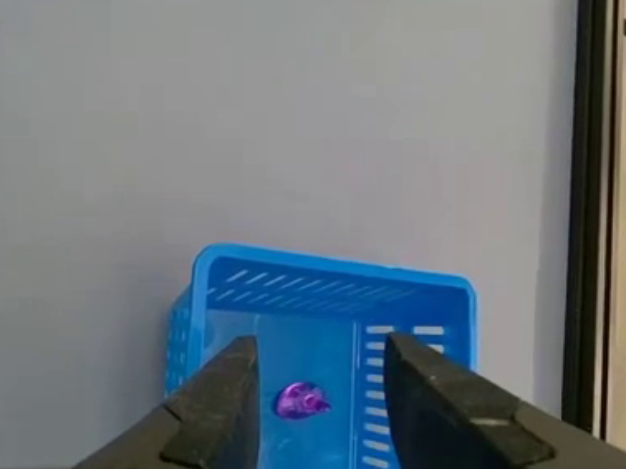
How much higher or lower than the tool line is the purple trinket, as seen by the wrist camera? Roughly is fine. Down 3 inches.
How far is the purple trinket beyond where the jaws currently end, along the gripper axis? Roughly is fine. 3 inches.
